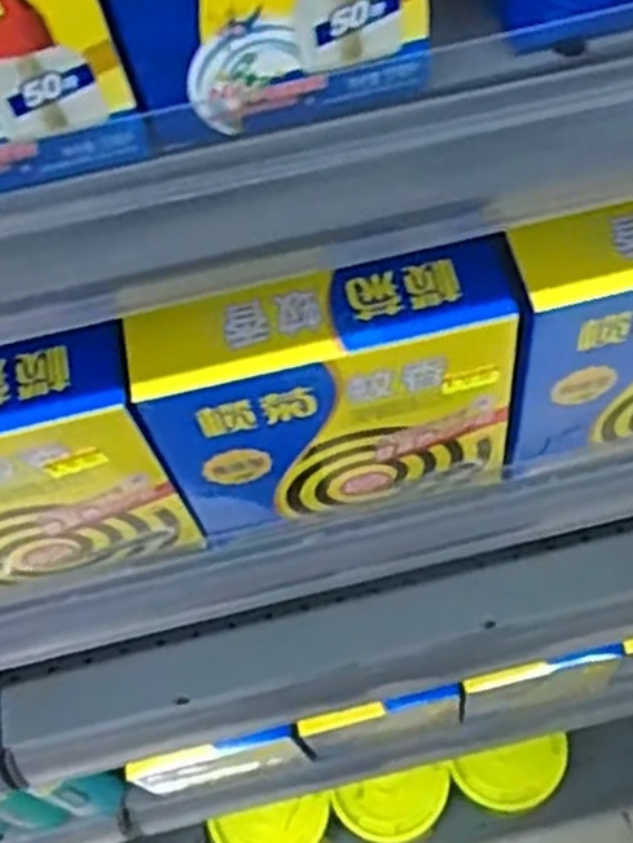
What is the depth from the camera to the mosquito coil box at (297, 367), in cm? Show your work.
Edges: (131, 403), (521, 320)
True size across the view ≈ 15.6 cm
Size in the image = √((521 - 131)² + (403 - 320)²) = 399 px
Focal length ≈ 990 px
Distance from the camera = focal length · true size / size in the image = 990 · 15.6 / 399 = 38.7 cm
